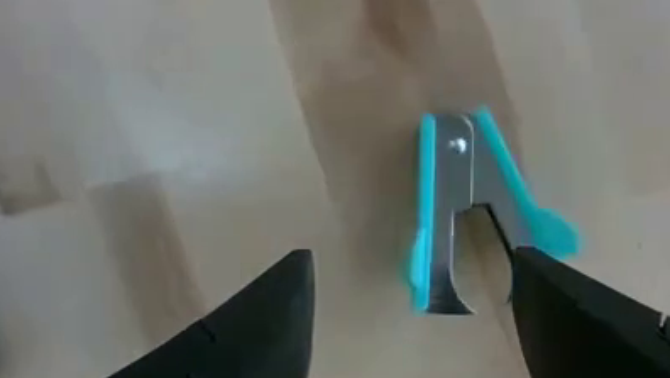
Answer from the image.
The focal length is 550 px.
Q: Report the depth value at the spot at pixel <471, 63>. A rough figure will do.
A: approximately 0.16 m
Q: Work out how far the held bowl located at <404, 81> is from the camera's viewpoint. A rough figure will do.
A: held bowl not visible
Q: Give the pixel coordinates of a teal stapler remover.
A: <444, 189>
